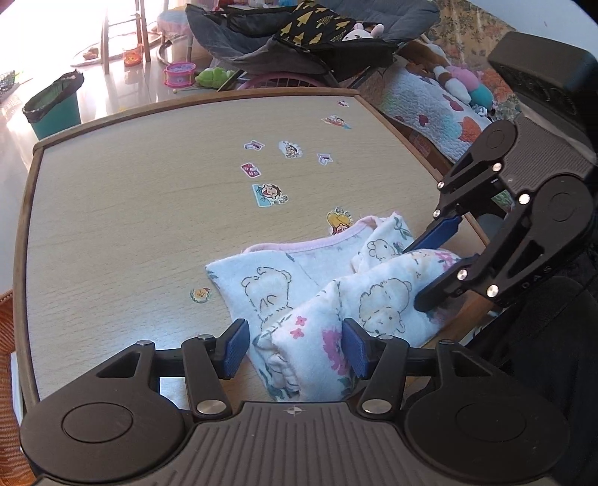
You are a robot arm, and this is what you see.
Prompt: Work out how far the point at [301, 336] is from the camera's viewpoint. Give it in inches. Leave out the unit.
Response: 5.4

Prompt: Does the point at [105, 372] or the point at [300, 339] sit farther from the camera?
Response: point at [300, 339]

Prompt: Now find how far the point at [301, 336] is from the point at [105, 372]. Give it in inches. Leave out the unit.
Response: 3.7

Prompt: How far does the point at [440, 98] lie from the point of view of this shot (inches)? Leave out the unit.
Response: 29.8

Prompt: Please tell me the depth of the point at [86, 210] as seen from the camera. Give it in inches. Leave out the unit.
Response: 7.4

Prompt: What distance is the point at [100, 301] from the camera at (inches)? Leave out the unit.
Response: 6.2

